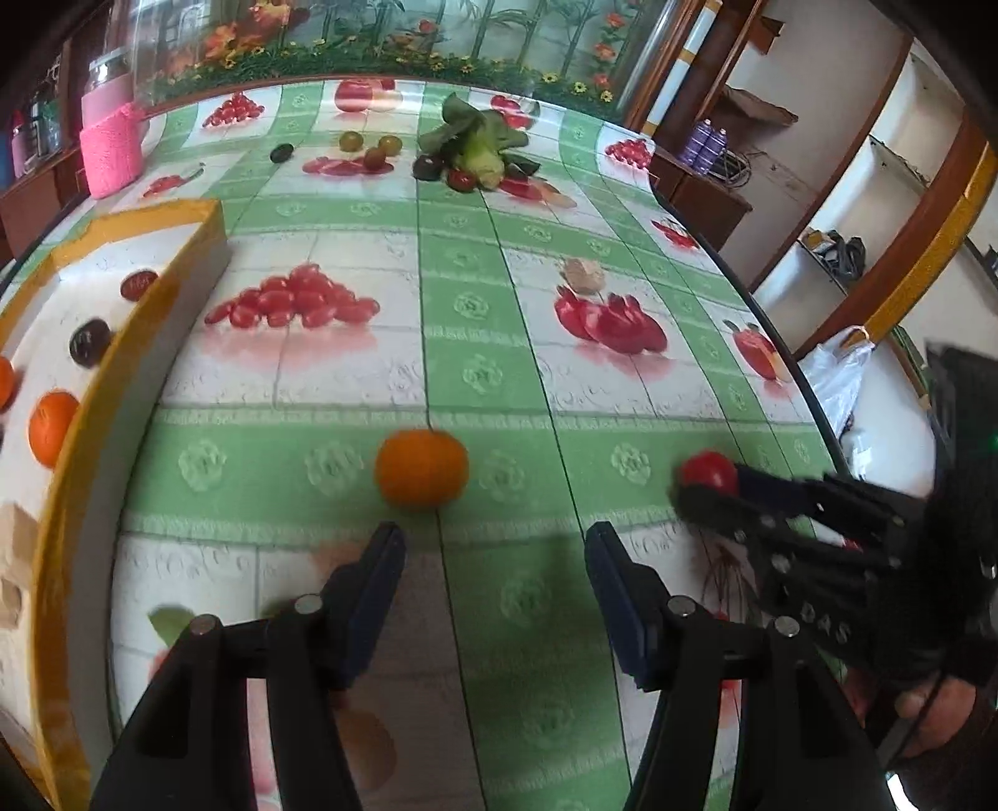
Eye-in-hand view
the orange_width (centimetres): 3.2
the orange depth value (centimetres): 11.7
